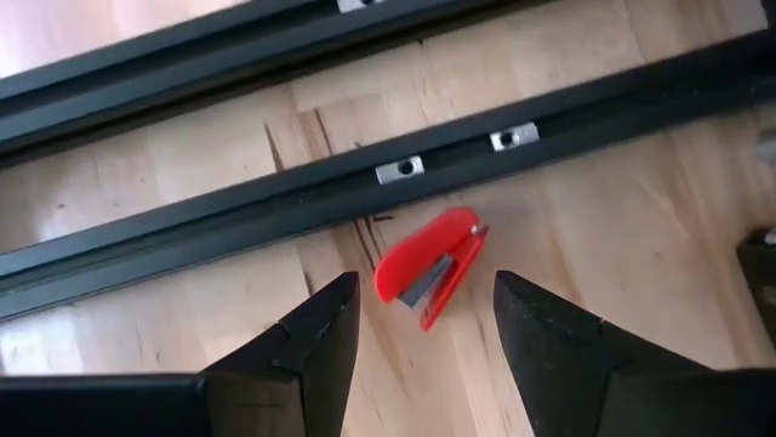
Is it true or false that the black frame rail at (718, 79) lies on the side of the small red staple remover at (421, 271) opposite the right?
False.
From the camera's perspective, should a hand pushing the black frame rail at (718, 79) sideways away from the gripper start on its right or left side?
Left.
